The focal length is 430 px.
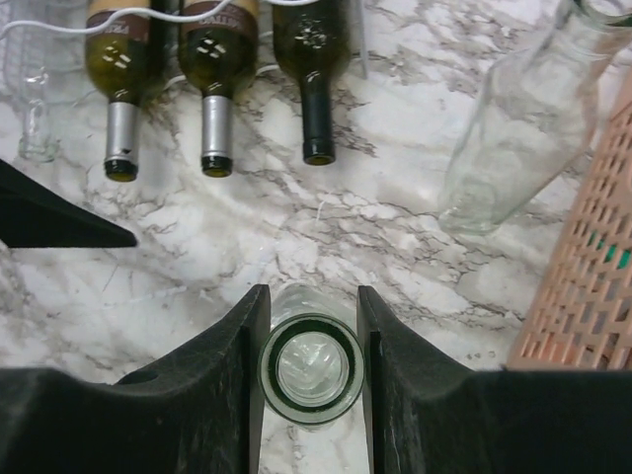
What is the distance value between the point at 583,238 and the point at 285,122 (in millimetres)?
286

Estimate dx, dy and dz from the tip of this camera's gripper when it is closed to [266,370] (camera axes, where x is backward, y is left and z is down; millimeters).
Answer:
(31, 14, 17)

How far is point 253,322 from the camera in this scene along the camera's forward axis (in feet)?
0.365

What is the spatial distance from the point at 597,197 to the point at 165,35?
1.372 ft

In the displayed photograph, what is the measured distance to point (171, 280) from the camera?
0.416 meters

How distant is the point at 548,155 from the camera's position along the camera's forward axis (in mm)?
216

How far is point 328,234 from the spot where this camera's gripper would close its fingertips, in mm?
255

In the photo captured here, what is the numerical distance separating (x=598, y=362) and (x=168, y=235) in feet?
1.204

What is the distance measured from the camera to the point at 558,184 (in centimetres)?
38.1

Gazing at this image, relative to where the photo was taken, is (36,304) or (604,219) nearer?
(604,219)

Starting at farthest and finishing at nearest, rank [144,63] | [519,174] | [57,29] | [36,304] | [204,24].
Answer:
1. [57,29]
2. [36,304]
3. [144,63]
4. [204,24]
5. [519,174]

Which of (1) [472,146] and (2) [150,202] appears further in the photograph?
(2) [150,202]

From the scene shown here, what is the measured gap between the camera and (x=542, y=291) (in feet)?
1.160

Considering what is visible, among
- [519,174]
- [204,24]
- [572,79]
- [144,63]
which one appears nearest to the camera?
[572,79]

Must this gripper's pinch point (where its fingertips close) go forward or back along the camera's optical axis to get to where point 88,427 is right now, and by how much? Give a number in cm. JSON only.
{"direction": "back", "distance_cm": 10.5}

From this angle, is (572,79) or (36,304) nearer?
(572,79)

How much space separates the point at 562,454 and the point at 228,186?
417 millimetres

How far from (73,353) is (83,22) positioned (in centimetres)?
36.8

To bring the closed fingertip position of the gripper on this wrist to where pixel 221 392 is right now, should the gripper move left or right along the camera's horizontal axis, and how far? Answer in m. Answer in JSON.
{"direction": "left", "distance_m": 0.019}

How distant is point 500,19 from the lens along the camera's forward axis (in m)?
0.425

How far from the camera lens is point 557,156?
0.216m

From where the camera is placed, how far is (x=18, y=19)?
1.683 feet

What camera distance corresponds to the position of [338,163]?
41.6 cm

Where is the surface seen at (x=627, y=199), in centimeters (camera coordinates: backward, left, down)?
(-27.0, -20.4, -2.4)

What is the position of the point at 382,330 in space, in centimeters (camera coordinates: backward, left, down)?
(-10.0, -1.6, 2.2)

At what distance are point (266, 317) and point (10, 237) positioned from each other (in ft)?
0.645

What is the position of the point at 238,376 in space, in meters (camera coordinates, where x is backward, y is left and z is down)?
(-0.094, 0.017, 0.031)
